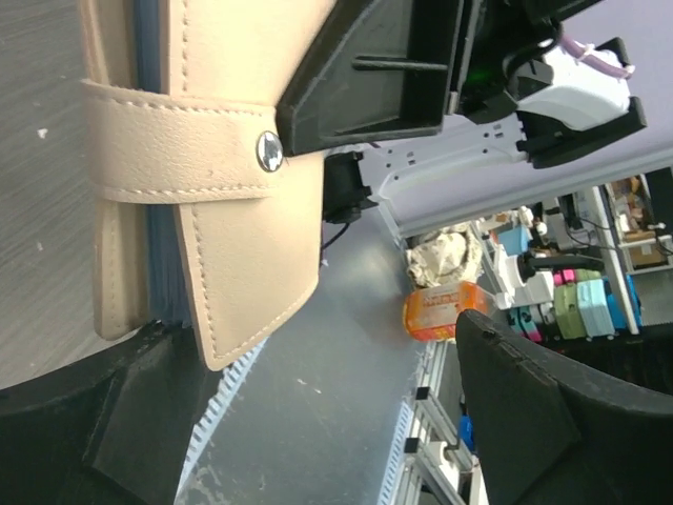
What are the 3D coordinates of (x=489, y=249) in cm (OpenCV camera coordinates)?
(53.0, -0.9, 156.9)

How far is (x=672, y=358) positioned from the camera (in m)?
4.55

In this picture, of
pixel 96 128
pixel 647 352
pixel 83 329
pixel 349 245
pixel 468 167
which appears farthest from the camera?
pixel 647 352

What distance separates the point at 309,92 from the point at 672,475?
0.332ft

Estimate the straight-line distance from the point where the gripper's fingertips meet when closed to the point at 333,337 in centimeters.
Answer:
57.5

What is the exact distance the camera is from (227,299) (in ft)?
0.37

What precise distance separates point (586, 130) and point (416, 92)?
15.11 inches

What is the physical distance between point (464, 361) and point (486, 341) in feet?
0.07

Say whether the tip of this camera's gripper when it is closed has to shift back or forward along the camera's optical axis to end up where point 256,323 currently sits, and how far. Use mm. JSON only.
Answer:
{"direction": "back", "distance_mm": 27}

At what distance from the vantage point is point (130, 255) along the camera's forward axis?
10.6cm

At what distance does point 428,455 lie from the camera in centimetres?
84.2

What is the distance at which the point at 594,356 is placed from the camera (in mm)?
4926

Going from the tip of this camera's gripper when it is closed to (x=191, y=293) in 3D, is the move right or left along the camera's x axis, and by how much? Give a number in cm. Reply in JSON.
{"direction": "left", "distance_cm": 3.2}

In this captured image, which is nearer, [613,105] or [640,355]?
[613,105]

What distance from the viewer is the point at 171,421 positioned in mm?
114

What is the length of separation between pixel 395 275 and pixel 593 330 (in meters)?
4.72

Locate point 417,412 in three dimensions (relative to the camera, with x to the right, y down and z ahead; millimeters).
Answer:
(159, 313, 882)

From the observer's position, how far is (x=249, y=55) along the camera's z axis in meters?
0.10

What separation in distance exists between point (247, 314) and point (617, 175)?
2.833 feet

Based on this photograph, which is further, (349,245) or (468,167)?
(349,245)

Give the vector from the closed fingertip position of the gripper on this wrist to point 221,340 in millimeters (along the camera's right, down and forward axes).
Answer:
(-27, 3, -35)

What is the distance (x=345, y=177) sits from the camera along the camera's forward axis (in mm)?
583

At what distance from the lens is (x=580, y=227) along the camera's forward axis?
102.6cm

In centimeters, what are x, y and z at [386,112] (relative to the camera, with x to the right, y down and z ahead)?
(1.7, -4.9, 15.9)

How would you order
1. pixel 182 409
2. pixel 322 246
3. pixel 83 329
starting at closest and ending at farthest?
1. pixel 182 409
2. pixel 83 329
3. pixel 322 246

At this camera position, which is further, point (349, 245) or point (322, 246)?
point (349, 245)
